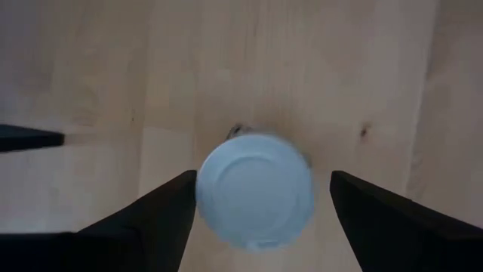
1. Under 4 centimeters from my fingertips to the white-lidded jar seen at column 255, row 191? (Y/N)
Y
